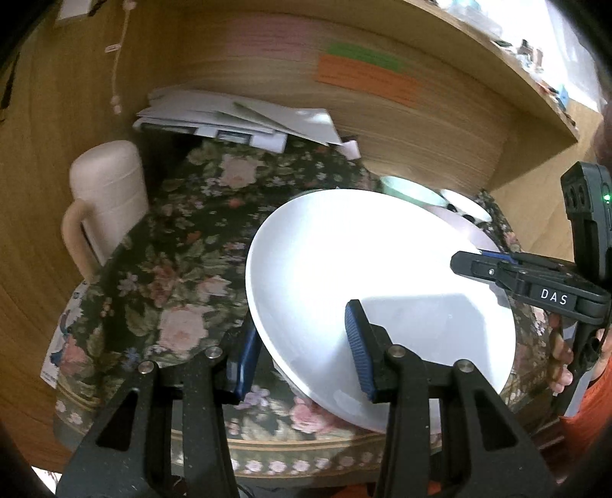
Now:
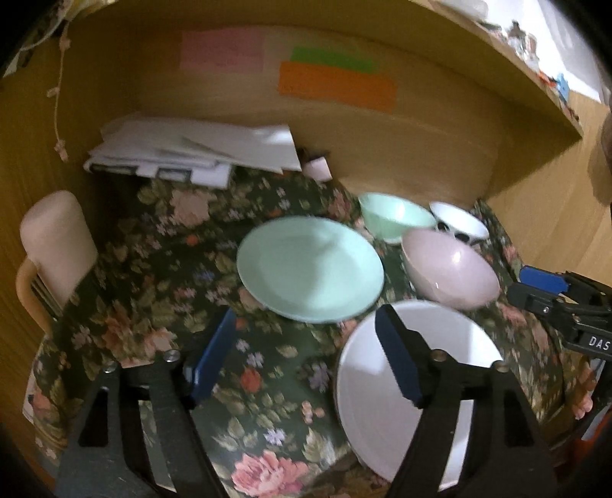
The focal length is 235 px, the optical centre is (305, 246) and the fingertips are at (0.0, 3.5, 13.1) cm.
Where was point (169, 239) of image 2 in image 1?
[213, 200]
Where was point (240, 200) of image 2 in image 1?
[285, 169]
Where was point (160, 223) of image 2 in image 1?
[206, 184]
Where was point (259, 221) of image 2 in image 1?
[296, 190]
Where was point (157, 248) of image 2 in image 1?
[199, 207]
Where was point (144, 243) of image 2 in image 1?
[187, 203]
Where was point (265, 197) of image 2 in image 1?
[306, 168]
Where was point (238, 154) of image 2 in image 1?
[291, 126]
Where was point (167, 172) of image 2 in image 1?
[227, 134]
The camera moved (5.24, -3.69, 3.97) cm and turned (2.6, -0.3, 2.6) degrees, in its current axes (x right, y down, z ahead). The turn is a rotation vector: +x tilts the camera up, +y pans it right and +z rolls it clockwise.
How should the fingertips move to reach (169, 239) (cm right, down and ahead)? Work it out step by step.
Same point in image 1: (213, 200)
Lens distortion: too large to triangulate
Depth ≈ 29.0 cm
Right of the camera ≈ -19.1 cm
Down from the camera ≈ -1.0 cm
Offset = (right, down, depth) - fingertips = (-19.1, -1.0, 29.0) - (0.0, 3.5, 13.1) = (-19.1, -4.5, 15.9) cm
Between the fingers? no
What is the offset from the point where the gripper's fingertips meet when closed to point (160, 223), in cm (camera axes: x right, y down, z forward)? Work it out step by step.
Same point in image 1: (206, 184)
Lens distortion: too large to triangulate
Depth ≈ 27.5 cm
Right of the camera ≈ -19.7 cm
Down from the camera ≈ -3.2 cm
Offset = (right, down, depth) - fingertips = (-19.7, -3.2, 27.5) - (0.0, 3.5, 13.1) = (-19.7, -6.7, 14.4) cm
Between the fingers? no
